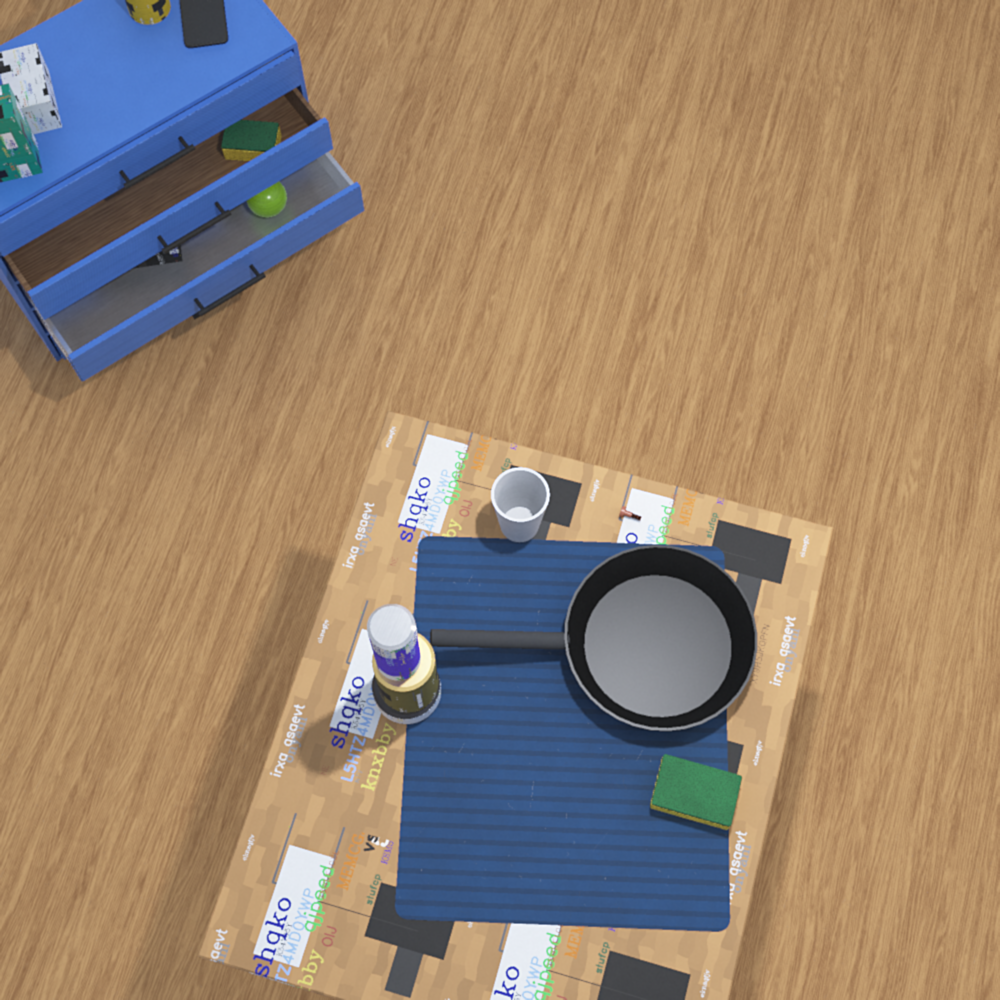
[INFO] object length the sponge: 0.3 ft
[INFO] width across the sponge: 0.2 ft
[INFO] true length of the cup: 0.3 ft
[INFO] the cup width across: 0.2 ft
[INFO] far object the can at pixel (394, 641) vs the cup: The cup
